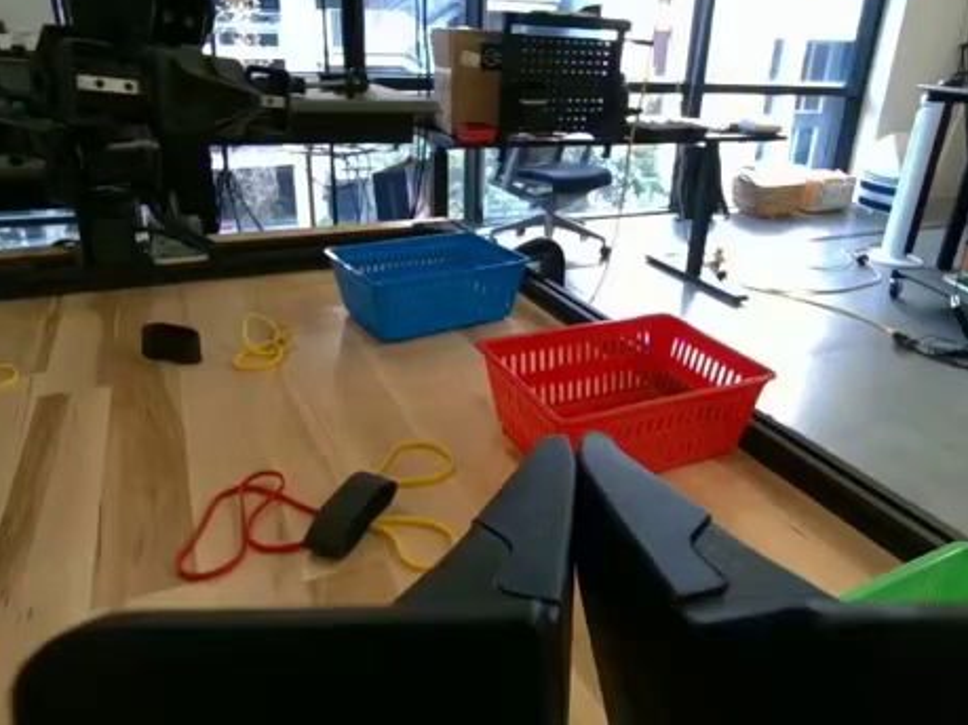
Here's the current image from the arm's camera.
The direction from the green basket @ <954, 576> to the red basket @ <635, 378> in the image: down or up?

Up.

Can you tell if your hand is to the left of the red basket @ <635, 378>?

Yes.

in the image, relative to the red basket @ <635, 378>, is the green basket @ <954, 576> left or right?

Right.

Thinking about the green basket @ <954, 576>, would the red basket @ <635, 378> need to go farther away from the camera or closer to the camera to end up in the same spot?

Closer.

